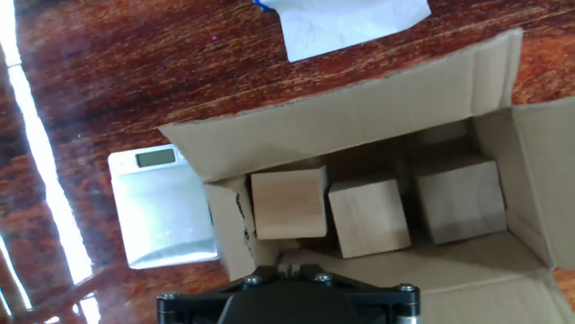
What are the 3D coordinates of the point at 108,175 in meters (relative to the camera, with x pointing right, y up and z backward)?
(-0.202, -0.008, -0.450)

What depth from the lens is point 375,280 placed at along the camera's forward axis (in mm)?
305

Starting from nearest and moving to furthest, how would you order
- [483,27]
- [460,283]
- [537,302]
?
[537,302] < [460,283] < [483,27]

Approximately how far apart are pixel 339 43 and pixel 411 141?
0.12m

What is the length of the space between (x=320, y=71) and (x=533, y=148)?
21.2 cm

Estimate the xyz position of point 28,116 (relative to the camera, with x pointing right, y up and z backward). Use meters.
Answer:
(-0.295, 0.057, -0.456)

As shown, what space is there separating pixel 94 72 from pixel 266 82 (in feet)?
0.62

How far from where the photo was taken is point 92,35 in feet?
1.42

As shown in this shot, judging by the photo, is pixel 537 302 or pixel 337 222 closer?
pixel 537 302

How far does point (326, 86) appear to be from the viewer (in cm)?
40.0

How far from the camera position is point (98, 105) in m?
0.44

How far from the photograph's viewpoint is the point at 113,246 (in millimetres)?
460

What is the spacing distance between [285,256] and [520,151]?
0.23m

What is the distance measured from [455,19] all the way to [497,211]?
0.18 m

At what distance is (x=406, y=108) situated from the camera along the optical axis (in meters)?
0.23

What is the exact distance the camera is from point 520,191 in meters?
0.28

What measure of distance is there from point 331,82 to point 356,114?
0.569ft

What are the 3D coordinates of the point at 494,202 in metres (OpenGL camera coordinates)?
(0.162, -0.028, -0.325)

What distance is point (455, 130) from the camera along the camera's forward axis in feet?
1.25

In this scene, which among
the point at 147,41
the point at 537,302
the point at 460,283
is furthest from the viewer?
the point at 147,41

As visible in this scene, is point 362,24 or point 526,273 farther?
point 362,24

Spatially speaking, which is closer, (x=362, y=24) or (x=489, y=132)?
(x=489, y=132)

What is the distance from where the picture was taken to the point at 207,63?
1.364 feet
